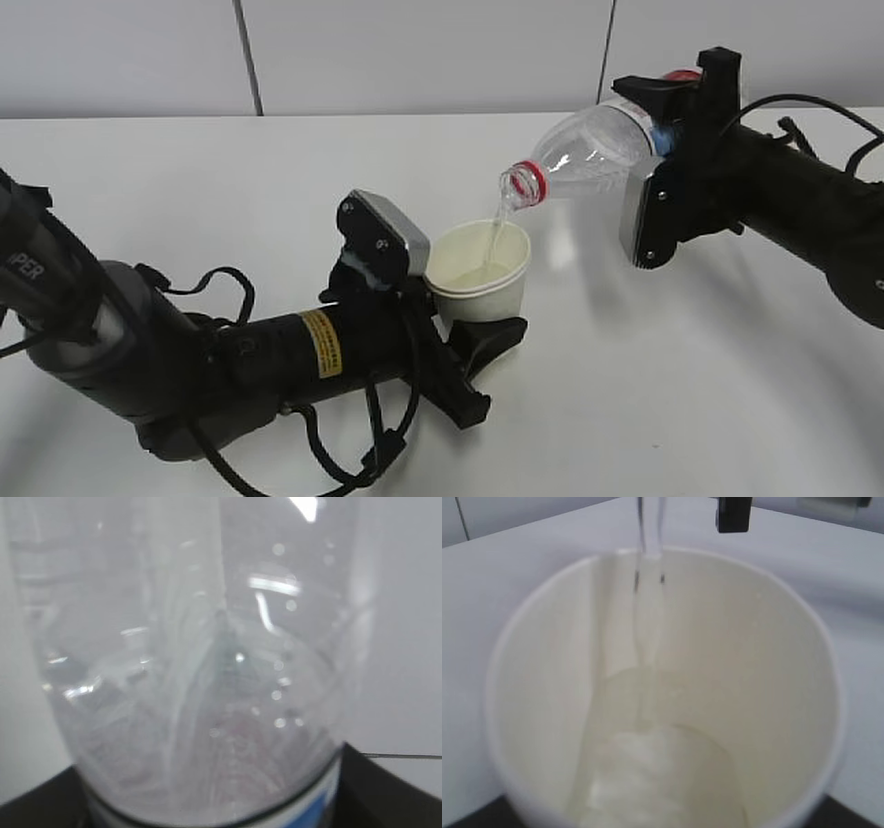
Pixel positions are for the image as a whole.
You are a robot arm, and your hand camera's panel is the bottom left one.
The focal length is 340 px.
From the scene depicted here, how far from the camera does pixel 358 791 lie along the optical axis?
6.7 centimetres

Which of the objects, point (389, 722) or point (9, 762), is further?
point (389, 722)

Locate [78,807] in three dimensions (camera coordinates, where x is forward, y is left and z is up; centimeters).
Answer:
(6.3, 2.7, -2.9)

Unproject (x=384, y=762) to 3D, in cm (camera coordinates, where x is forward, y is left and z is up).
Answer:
(33.5, -15.9, -11.0)

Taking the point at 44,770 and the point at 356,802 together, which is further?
the point at 44,770

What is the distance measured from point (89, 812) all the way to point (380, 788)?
56 mm

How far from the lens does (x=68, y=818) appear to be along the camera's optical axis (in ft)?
0.195

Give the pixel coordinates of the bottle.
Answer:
(193,670)

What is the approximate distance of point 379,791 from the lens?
2.63 inches

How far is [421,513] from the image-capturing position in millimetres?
294

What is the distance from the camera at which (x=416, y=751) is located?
0.330 m

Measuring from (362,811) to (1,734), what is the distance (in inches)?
8.40

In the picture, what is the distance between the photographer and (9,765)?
21.0cm

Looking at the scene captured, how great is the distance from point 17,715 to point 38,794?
0.177 meters

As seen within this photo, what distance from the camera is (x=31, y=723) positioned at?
232mm

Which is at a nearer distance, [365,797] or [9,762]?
[365,797]

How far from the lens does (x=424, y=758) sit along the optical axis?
33.1cm

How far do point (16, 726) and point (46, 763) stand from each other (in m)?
0.045
